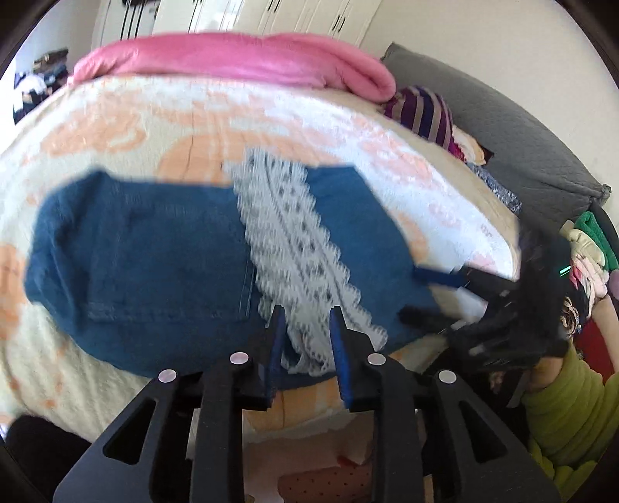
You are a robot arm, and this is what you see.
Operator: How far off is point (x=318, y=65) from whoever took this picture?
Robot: 33.1 inches
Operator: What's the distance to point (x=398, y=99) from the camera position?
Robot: 40.5 inches
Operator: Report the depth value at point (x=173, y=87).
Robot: 16.1 inches
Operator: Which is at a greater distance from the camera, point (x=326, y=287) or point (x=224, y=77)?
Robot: point (x=224, y=77)
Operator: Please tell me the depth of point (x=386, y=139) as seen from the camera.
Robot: 22.2 inches
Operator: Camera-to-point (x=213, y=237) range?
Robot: 6.6 inches
